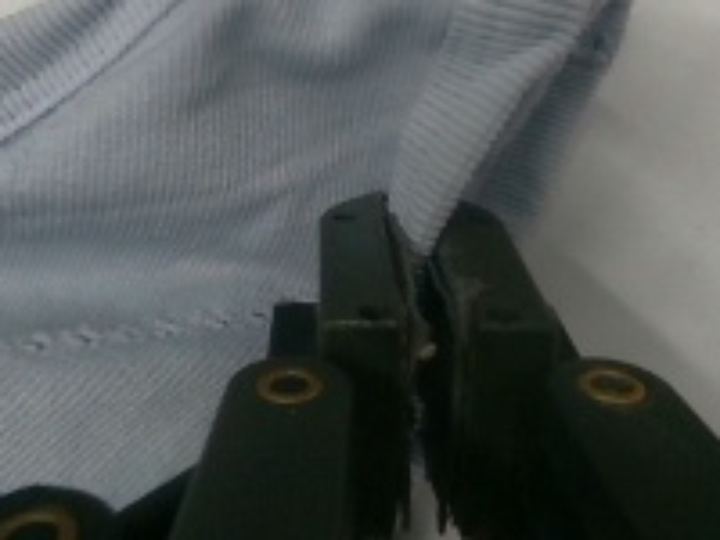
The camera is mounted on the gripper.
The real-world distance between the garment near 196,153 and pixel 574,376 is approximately 55 millimeters.
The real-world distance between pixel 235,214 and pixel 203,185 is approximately 7 millimeters.
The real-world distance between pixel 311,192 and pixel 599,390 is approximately 52 millimeters.
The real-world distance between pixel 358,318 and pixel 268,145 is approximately 36 millimeters.
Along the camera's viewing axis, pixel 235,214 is 108 millimeters out.
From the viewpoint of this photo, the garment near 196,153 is 101 millimeters away.
